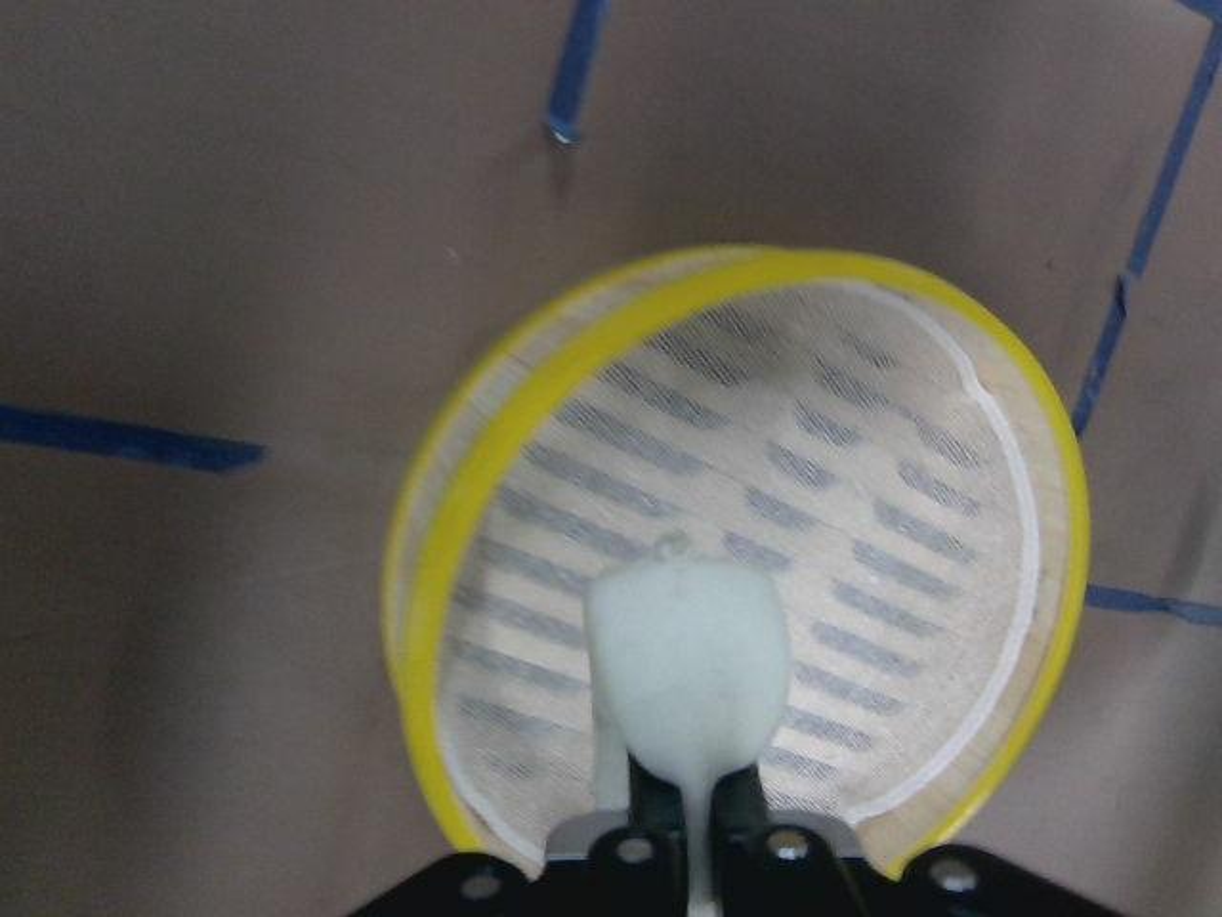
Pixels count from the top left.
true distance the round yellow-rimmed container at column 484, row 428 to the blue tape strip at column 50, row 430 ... 0.117m.
